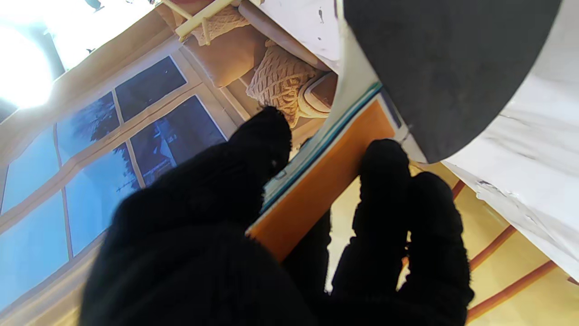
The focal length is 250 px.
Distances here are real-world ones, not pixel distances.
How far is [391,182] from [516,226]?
0.36 m

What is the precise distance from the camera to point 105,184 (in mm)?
612

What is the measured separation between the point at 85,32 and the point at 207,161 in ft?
16.12

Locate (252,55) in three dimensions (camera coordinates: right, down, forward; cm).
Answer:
(-10.0, -31.1, 69.8)

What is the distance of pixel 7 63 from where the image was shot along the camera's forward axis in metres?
3.07

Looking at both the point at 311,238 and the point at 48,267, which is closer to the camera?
the point at 311,238

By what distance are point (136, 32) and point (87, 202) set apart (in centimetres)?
69.1

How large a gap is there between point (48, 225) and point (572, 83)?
0.93 m

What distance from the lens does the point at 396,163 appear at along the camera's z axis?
101mm

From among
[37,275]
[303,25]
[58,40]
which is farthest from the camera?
[58,40]

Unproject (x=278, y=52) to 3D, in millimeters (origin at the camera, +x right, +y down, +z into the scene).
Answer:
(-25, -304, 665)

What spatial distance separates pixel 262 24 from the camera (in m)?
0.71

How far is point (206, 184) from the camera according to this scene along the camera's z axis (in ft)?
0.22

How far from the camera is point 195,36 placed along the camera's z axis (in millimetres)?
849

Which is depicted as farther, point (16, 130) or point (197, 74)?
point (16, 130)

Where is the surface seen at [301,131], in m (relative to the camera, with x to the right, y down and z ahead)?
(0.028, -0.072, 0.531)

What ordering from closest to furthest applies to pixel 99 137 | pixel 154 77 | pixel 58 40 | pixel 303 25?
pixel 303 25 → pixel 99 137 → pixel 154 77 → pixel 58 40

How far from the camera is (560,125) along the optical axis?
202mm

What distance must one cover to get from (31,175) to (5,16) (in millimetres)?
4833

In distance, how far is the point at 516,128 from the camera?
0.24 meters

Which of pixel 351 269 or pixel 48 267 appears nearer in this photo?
pixel 351 269

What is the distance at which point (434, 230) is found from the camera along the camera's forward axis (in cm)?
9.9

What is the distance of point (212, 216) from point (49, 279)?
0.70 meters
